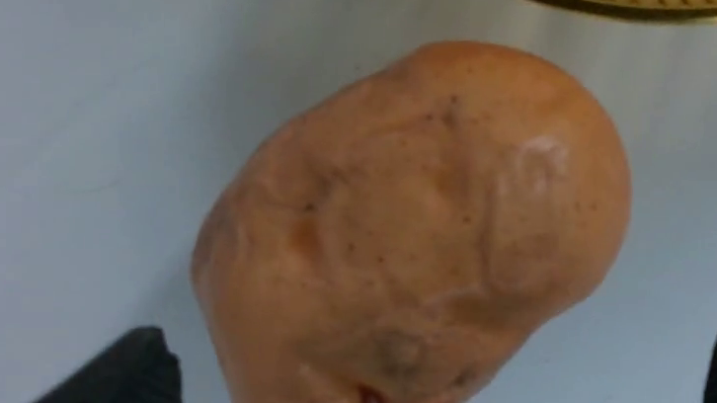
The surface at (31, 246) is how far from the camera? Give it in centimetres. Roughly is fine.
I'd say 24 cm.
Range to the surface at (98, 104)? Give it in centimetres. Roughly is fine.
It's roughly 23 cm from the lens.
Compare the surface at (308, 3) with the surface at (510, 80): which one is closer to the camera?
The closer one is the surface at (510, 80).
Guess how far the surface at (36, 229) is from the lens. Give it in centimetres. Roughly is fine.
Roughly 24 cm from the viewpoint.
the depth at the surface at (265, 36)? Give it in centimetres. Roughly is fine.
About 21 cm from the camera.
Camera distance of the surface at (401, 27)? Give it in centimetres. Roughly is fine.
Somewhere near 21 cm.
I'm wondering how far the surface at (510, 80) is from the surface at (308, 3). Give it in centimetres. Roughly is fine.
7 cm
The surface at (36, 229) and the surface at (98, 104): distance? Give it in centimetres. Roughly is fine.
4 cm
